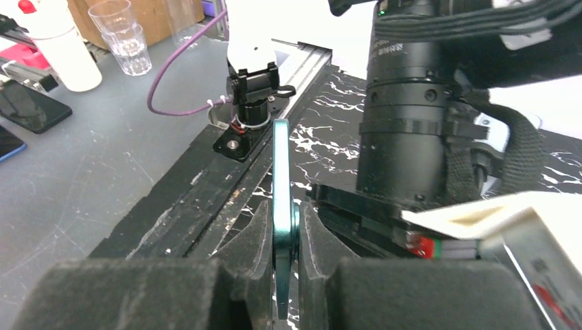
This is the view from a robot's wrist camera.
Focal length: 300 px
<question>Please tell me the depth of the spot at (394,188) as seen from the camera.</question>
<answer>About 143mm</answer>
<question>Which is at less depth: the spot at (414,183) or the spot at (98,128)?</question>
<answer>The spot at (414,183)</answer>
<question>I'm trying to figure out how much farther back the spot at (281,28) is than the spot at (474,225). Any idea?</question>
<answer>About 688mm</answer>
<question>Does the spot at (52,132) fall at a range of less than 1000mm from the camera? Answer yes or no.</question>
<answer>Yes</answer>
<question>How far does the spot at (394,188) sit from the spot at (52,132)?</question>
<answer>About 672mm</answer>
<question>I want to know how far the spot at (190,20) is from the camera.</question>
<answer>About 802mm</answer>
